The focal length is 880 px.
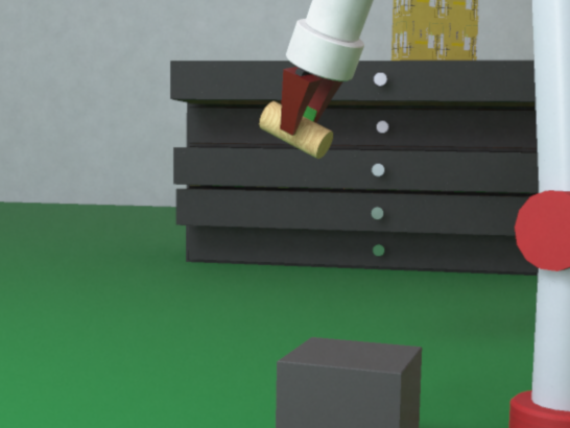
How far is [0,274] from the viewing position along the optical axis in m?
1.764

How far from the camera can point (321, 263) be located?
1942mm

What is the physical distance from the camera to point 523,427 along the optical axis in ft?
2.585

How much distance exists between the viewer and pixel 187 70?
1.799 meters

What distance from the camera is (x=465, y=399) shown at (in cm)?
93.6

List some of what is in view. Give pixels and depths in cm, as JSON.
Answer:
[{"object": "cylinder", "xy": [304, 135], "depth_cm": 101.2}, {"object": "box", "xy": [347, 407], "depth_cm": 68.4}]

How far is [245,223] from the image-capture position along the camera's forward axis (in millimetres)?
1850

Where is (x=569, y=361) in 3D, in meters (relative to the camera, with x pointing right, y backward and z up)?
(0.251, -0.779, -0.130)

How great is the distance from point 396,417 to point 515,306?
35.06 inches

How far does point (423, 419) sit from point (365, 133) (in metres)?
1.111

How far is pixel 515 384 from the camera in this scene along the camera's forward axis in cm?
99.9

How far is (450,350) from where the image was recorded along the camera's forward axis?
3.825ft

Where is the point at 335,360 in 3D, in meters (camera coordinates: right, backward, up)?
(0.041, -0.705, -0.118)
